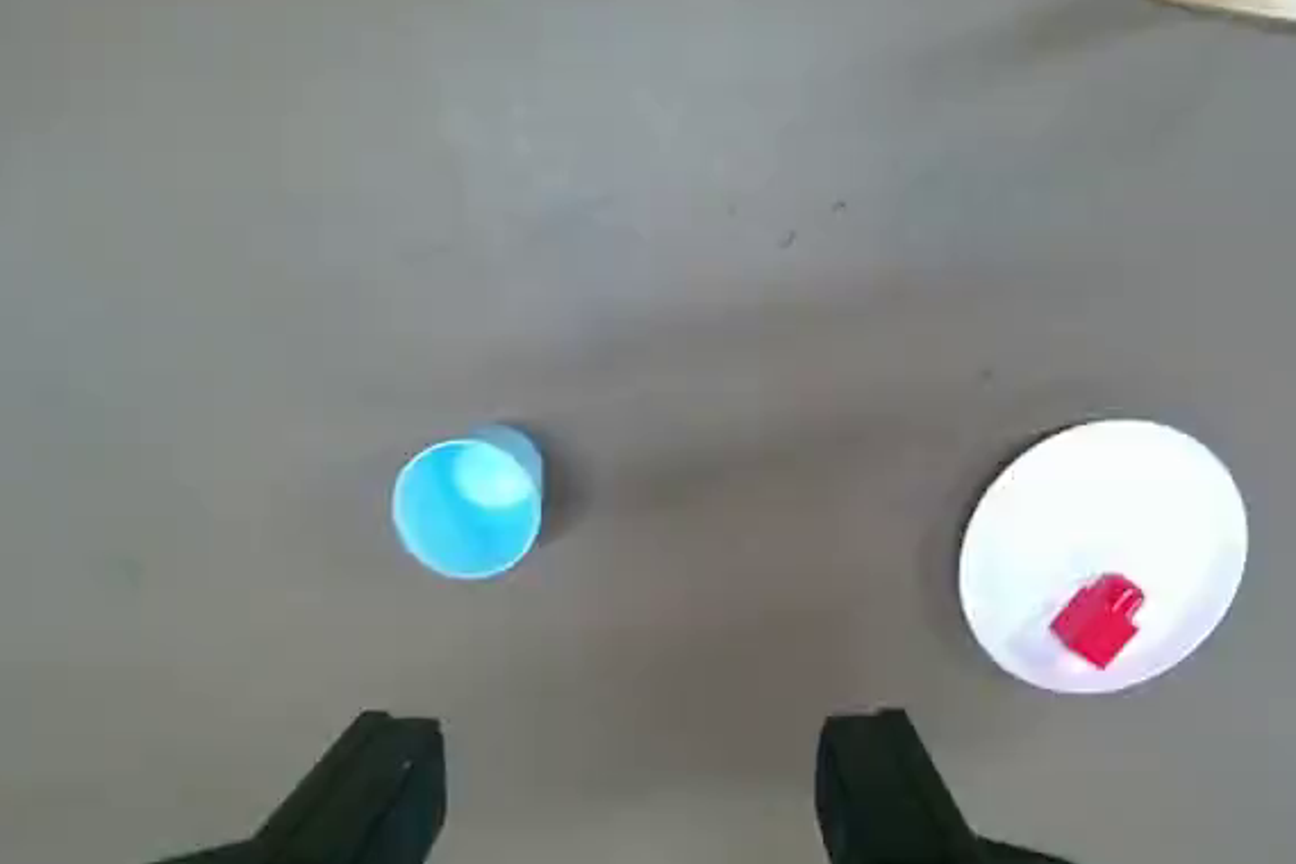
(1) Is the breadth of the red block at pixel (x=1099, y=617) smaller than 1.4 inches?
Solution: no
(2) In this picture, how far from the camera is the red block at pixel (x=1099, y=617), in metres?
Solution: In this image, the depth of the red block at pixel (x=1099, y=617) is roughly 0.557 metres.
